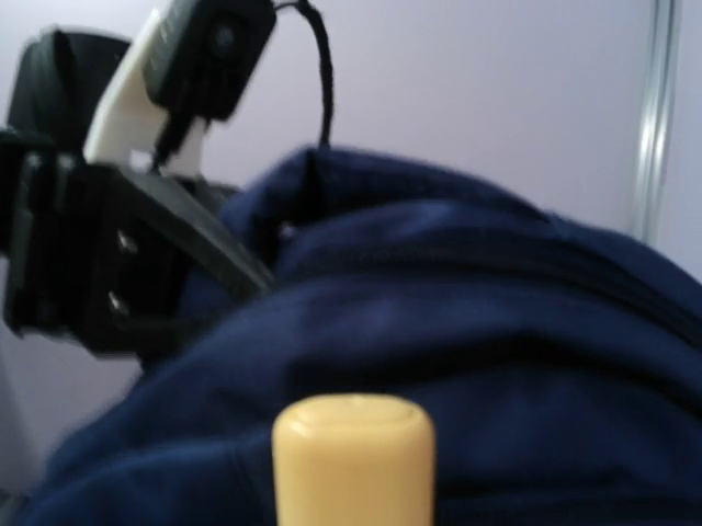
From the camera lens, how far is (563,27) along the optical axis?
672 millimetres

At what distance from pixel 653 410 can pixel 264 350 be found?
8.1 centimetres

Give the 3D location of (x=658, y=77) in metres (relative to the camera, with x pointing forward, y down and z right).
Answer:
(0.690, -0.257, 0.432)

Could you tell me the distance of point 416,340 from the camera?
4.27 inches

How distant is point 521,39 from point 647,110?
0.700 ft

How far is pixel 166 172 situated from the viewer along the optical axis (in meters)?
0.207

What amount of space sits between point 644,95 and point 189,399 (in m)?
0.788

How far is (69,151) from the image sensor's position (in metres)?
0.239

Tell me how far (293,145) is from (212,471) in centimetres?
54.2

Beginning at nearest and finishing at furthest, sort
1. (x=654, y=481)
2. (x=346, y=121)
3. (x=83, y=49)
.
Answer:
(x=654, y=481) < (x=83, y=49) < (x=346, y=121)

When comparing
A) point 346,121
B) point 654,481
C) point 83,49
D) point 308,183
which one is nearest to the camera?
point 654,481

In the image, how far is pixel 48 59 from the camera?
0.233 m

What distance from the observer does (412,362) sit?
0.358ft

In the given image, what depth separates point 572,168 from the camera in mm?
701

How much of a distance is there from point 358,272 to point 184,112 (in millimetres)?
116

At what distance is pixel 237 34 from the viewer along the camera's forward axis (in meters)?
0.189

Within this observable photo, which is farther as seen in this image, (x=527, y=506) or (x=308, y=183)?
(x=308, y=183)

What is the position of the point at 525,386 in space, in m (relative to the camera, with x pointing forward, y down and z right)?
(0.107, 0.024, 0.036)

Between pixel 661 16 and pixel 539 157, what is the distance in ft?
0.923

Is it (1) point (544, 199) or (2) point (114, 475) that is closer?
(2) point (114, 475)

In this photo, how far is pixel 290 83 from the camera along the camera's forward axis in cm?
61.4

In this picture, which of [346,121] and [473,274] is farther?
[346,121]

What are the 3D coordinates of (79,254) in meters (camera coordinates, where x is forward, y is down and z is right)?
(0.182, -0.003, -0.092)
